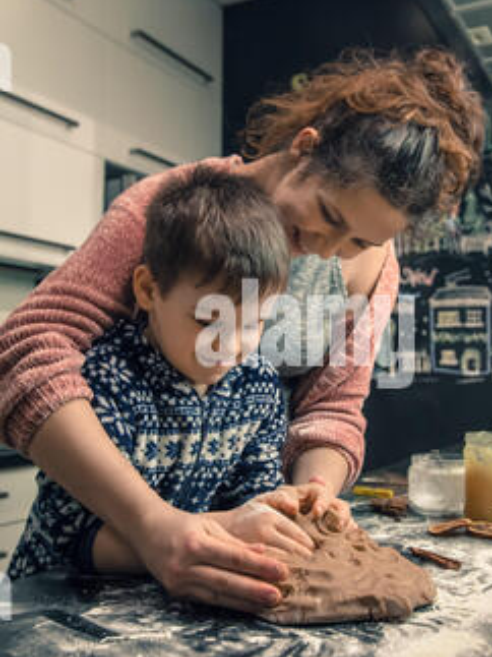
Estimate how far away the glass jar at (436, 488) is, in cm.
107.8
